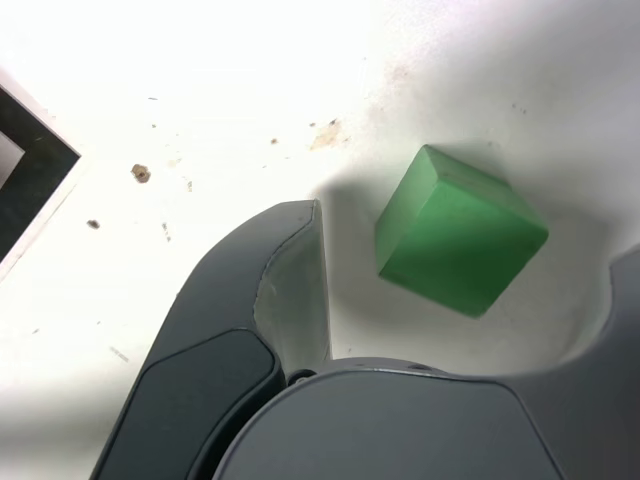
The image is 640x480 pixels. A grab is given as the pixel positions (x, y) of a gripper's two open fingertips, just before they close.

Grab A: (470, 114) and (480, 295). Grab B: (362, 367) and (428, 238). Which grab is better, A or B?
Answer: A

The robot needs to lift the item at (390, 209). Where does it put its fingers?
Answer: [[385, 292], [489, 107]]

